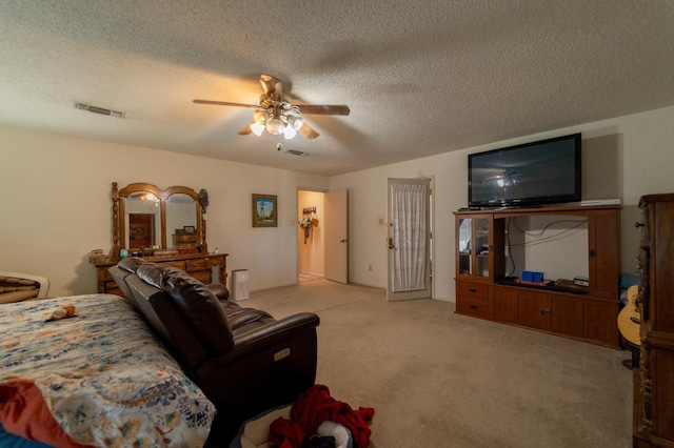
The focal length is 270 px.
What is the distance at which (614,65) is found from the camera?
1917 mm

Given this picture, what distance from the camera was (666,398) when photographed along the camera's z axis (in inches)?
51.7

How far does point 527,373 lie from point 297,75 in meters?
2.96

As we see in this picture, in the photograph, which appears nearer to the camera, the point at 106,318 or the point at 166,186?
the point at 106,318

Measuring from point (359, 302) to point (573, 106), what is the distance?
11.3 ft

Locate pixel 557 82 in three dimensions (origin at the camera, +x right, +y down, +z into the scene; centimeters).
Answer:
(176, -113, 214)

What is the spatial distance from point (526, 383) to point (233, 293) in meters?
4.04

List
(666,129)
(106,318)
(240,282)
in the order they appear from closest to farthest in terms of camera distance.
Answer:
(106,318), (666,129), (240,282)

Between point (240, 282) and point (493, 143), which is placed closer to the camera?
point (493, 143)

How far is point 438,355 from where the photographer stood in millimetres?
2469

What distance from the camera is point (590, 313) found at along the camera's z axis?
8.85ft

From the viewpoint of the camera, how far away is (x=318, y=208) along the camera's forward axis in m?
6.72

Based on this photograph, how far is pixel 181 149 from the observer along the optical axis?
4012 millimetres

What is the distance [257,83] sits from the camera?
211 cm

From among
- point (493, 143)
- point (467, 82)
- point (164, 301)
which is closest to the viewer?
point (164, 301)

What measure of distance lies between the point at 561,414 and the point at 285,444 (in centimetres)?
174

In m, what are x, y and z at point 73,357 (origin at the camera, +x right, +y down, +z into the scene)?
(-1.12, 0.57, 1.14)

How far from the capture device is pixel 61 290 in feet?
11.1

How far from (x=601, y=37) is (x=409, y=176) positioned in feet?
10.3

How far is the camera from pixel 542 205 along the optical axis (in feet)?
10.4

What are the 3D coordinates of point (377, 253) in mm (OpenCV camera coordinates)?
(792, 587, 5246)

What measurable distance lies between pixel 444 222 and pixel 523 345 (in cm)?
205

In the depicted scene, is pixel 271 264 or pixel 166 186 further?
pixel 271 264
